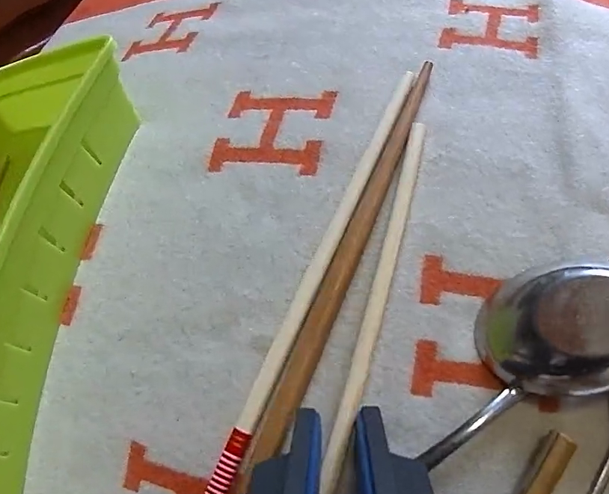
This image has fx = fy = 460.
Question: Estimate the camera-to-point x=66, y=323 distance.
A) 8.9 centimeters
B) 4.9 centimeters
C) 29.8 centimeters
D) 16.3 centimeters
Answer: D

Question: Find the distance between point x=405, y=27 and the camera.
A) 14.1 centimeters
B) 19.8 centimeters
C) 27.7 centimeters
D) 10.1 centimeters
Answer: B

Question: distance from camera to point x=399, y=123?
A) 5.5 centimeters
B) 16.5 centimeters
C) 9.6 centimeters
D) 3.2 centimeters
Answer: B

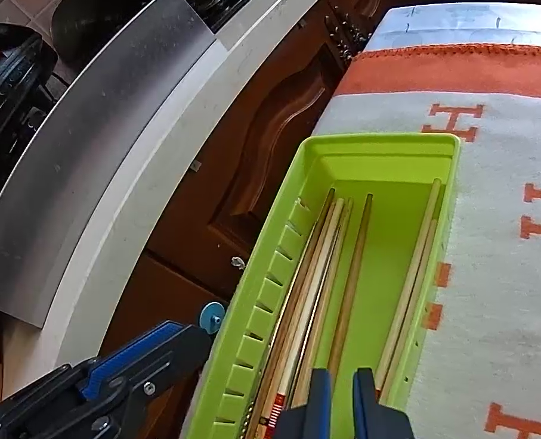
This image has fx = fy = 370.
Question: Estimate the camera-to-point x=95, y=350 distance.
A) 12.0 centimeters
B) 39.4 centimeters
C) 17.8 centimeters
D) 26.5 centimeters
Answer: D

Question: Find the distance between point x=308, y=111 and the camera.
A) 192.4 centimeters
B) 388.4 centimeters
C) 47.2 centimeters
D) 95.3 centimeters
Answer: C

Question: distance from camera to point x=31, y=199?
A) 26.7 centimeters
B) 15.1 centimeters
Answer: A

